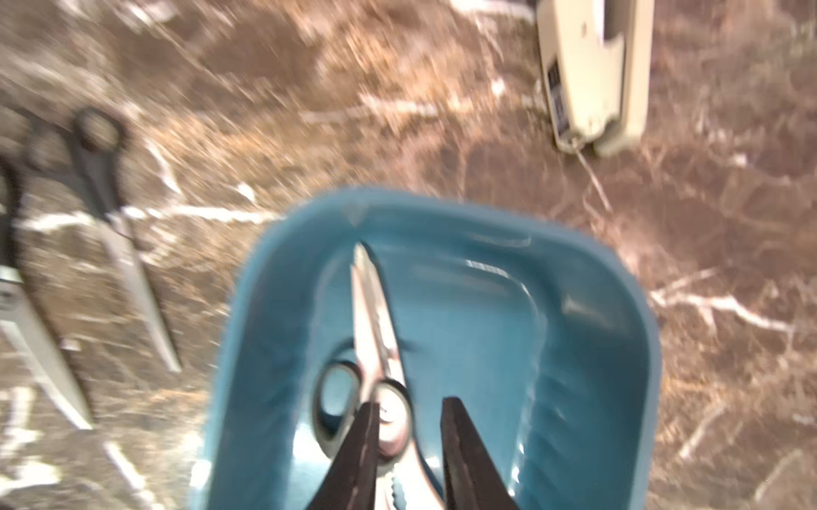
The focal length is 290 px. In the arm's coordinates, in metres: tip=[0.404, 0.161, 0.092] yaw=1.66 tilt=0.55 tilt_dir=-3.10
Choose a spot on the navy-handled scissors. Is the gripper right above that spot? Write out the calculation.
Navy-handled scissors: pixel (89, 176)
Spot straight below the gripper: (410, 360)
Error right in the image ~ -0.188 m
Error up in the image ~ 0.100 m
Image right, in the arm's axes = (cos(yaw), sin(yaw)) = (cos(1.66), sin(1.66)) = (-0.089, 0.996)
Image up, in the arm's axes = (-sin(yaw), cos(yaw)) = (-0.996, -0.089)
Move = error right * image right + error up * image up = -0.188 * (-0.089, 0.996) + 0.100 * (-0.996, -0.089) = (-0.083, -0.196) m
New position = tip + move = (0.404, 0.161) + (-0.083, -0.196) = (0.321, -0.035) m
Length of the move = sqrt((-0.083)**2 + (-0.196)**2) = 0.213 m
Lined up (within 0.02 m)? 0.213 >= 0.02, so no
